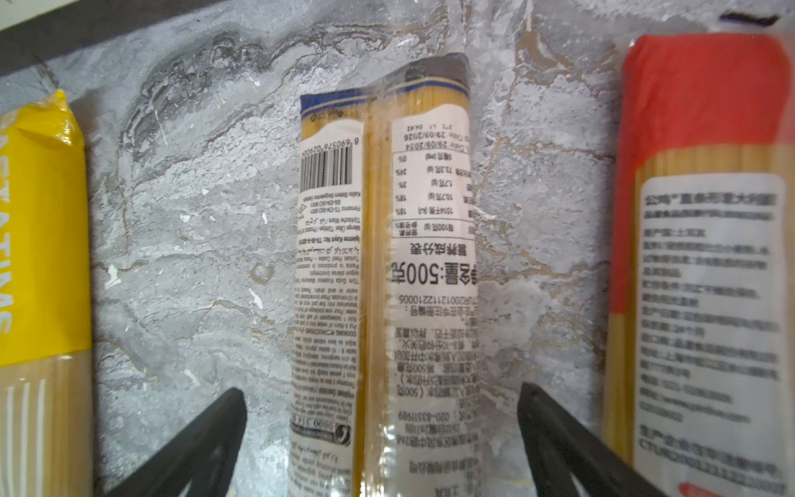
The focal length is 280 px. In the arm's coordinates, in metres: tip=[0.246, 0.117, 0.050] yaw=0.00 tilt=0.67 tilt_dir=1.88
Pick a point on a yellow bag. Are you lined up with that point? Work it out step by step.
Yellow bag: pixel (51, 461)
Going straight down, the gripper lands at: (383, 387)
Gap right in the image ≈ -0.175 m
Gap up in the image ≈ -0.046 m
Image right, in the arm's axes = (cos(yaw), sin(yaw)) = (cos(0.00), sin(0.00)) = (1.000, 0.000)
Image up, in the arm's axes = (-sin(yaw), cos(yaw)) = (0.000, 1.000)
Move = gap right × image right + gap up × image up = -0.175 × (1.000, 0.000) + (-0.046) × (0.000, 1.000) = (-0.175, -0.046) m
New position = tip + move = (0.246, 0.117) + (-0.175, -0.046) = (0.071, 0.071) m
Distance to move = √((-0.175)² + (-0.046)²) = 0.181 m
Lined up (within 0.02 m)? 0.181 ≥ 0.02, so no
